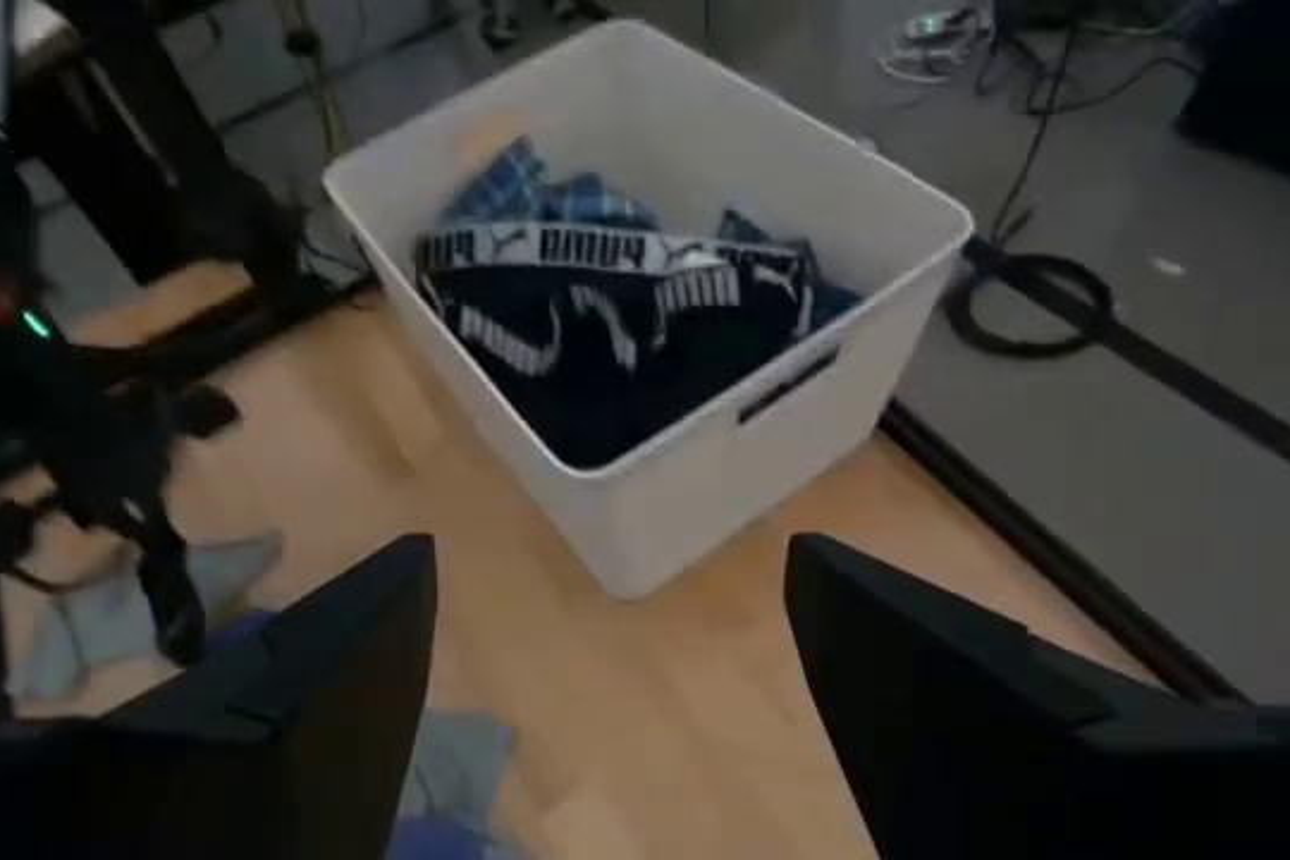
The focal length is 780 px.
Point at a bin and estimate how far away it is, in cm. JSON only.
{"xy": [634, 111], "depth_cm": 69.0}
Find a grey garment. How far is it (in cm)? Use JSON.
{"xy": [96, 619], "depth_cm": 67.3}
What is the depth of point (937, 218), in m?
0.481
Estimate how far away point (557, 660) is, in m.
0.577
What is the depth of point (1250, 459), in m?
1.333
